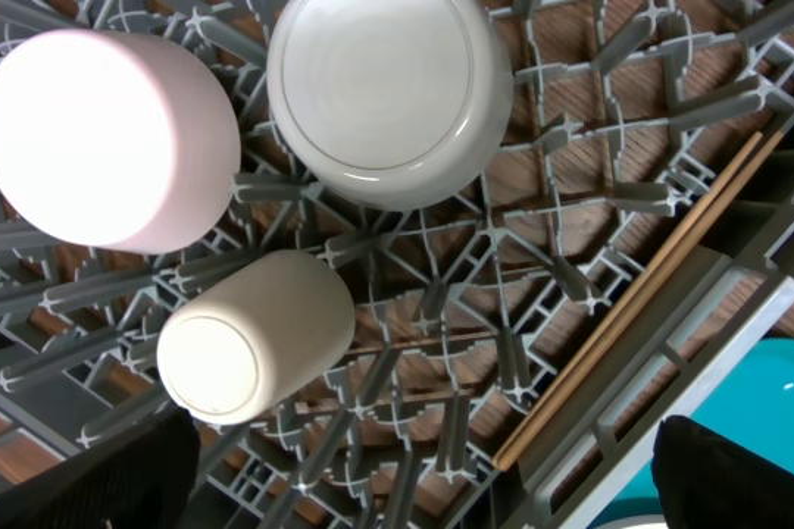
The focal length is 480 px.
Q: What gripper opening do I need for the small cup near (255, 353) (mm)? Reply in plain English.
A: The width of the small cup near (255, 353) is 61 mm.
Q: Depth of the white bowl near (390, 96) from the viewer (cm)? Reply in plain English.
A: Relative to the camera, the white bowl near (390, 96) sits at a depth of 20.0 cm.
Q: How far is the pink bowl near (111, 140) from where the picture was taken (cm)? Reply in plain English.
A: From the lens, the pink bowl near (111, 140) is about 21.7 cm away.
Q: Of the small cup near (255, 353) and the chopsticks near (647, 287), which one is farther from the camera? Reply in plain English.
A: In this photo, of the chopsticks near (647, 287) and the small cup near (255, 353), the more distant one is the chopsticks.
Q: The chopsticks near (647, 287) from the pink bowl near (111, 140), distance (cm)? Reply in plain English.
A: The chopsticks near (647, 287) and the pink bowl near (111, 140) are 28.6 cm apart.
